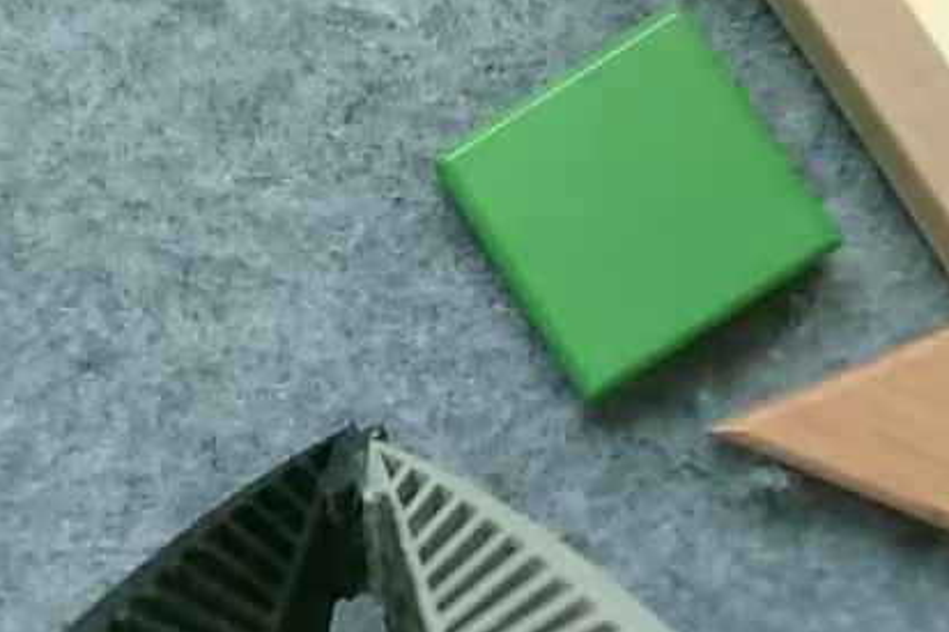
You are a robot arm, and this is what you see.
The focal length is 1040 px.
will need to grip the green square @ 635,196, how wide is it
Use centimetres. Tell me briefly.
I'd estimate 3.5 cm.
What's the spatial distance between the small triangle @ 936,444 and the green square @ 635,196? Use centimetres. Tell me briefly.
roughly 4.4 cm
